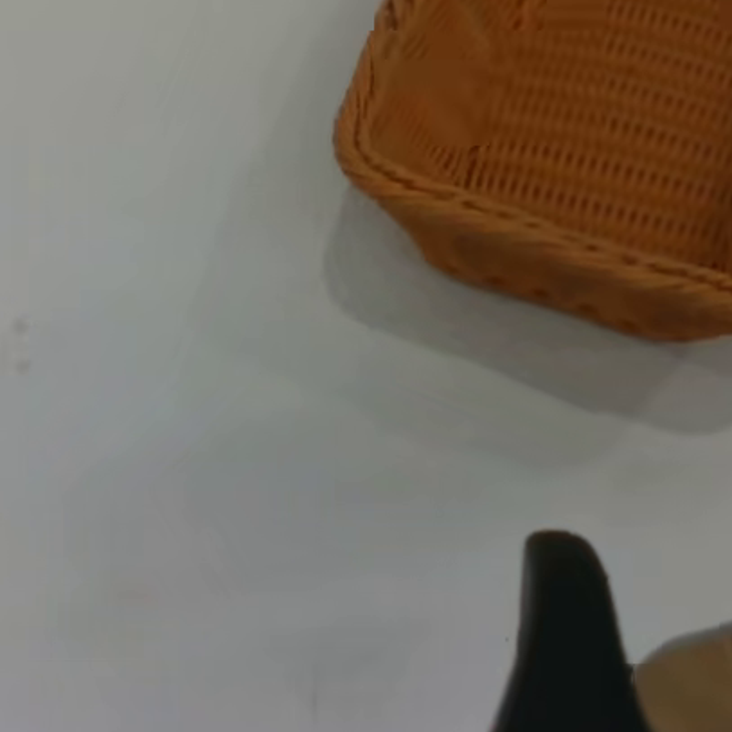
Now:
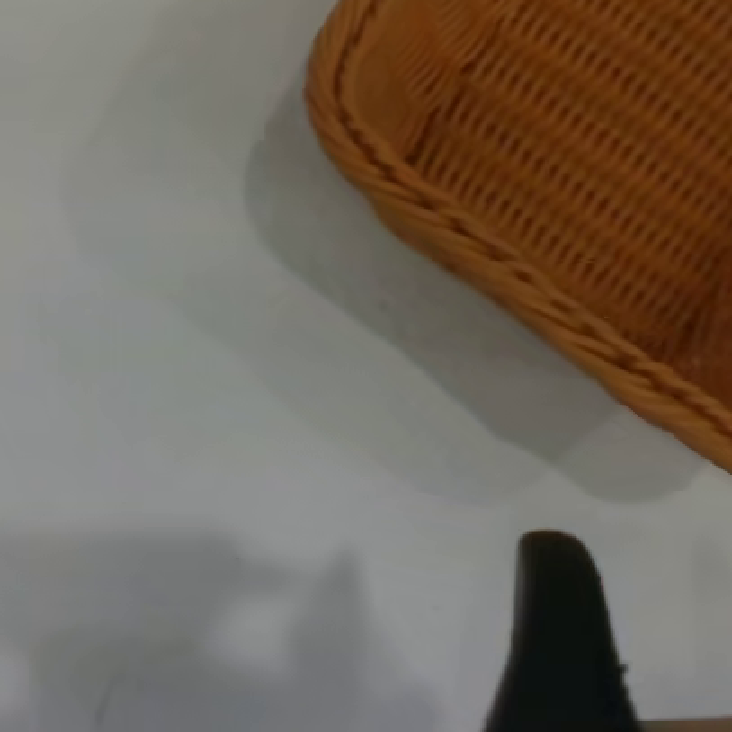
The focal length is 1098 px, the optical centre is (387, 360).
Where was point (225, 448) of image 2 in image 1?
[355, 468]
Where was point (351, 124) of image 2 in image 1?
[372, 162]
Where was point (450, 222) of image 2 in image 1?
[462, 204]
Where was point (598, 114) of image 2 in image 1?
[587, 150]
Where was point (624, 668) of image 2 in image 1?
out of view
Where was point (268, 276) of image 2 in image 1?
[358, 334]
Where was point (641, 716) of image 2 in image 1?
out of view
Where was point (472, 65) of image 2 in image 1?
[477, 144]
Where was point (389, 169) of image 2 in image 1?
[408, 182]
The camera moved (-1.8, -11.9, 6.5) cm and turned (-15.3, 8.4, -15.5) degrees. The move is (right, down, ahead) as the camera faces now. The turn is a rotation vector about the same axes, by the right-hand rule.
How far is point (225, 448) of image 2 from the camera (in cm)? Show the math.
Match in image 1: (355, 468)
Lens distortion: small
Corrected for the turn = (355, 468) rotated by (15.3, -8.4, 15.5) degrees = (204, 140)
Parallax in y = 140 - 448 = -308 px
Pixels from centre = 140 - 360 = -220 px
Depth = (focal length * move down - pixels from centre * move ahead) / parallax = (1098 * (-11.9) - (-220) * 6.5) / (-308) = (-13066.2 - (-1430)) / (-308) = -11636.2 / (-308) = 37.8 cm
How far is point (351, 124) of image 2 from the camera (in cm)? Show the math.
Match in image 1: (372, 162)
Lens distortion: small
Corrected for the turn = (372, 162) rotated by (15.3, -8.4, 15.5) degrees = (304, -184)
Parallax in y = -184 - 124 = -308 px
Pixels from centre = -184 - 360 = -544 px
Depth = (focal length * move down - pixels from centre * move ahead) / parallax = (1098 * (-11.9) - (-544) * 6.5) / (-308) = (-13066.2 - (-3536)) / (-308) = -9530.2 / (-308) = 30.9 cm
